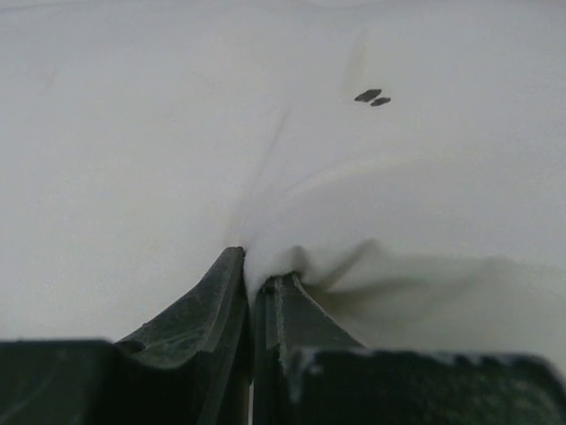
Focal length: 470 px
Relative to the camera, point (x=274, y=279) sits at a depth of 113mm.
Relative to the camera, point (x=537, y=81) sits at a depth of 219mm.
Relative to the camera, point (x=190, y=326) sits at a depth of 84mm.
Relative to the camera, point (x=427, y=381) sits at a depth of 32mm.
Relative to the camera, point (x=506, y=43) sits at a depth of 233mm.
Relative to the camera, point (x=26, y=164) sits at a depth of 229mm.
